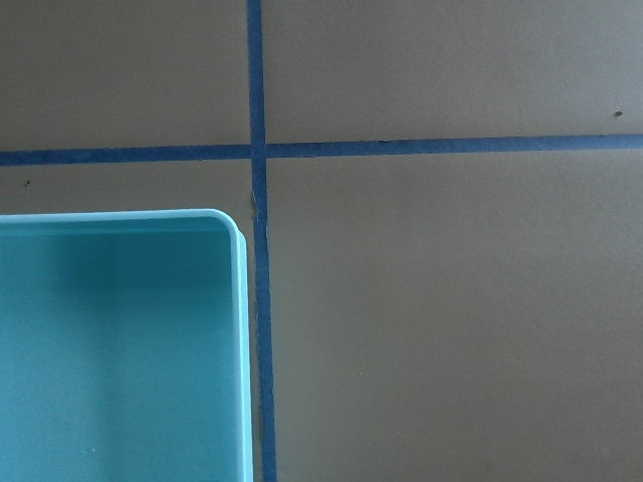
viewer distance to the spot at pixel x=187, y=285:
32.7 centimetres.
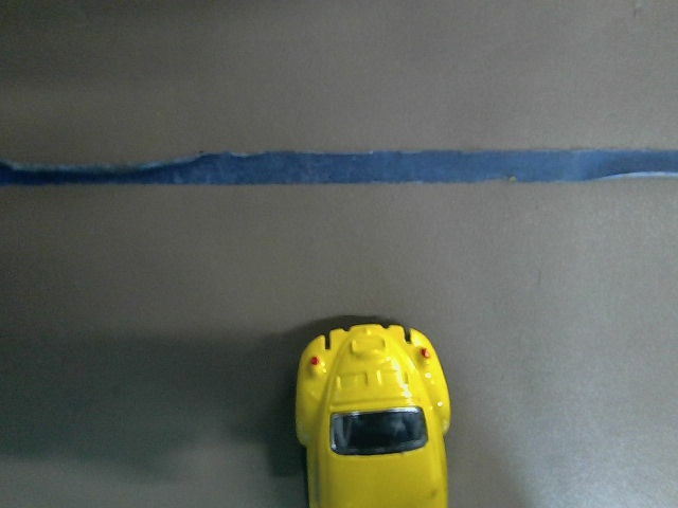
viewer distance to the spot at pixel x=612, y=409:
17.2 centimetres.
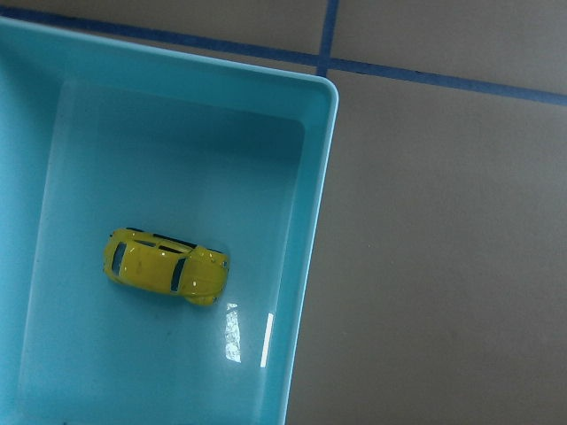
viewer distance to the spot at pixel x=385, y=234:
38.4 centimetres.
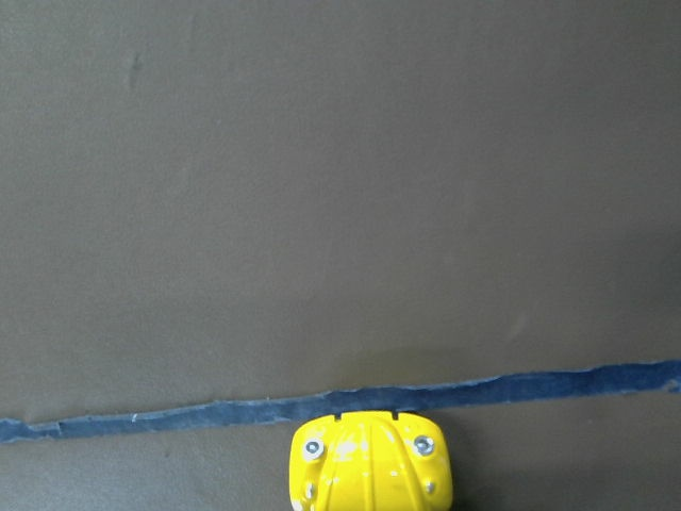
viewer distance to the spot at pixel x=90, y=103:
14.0 centimetres.
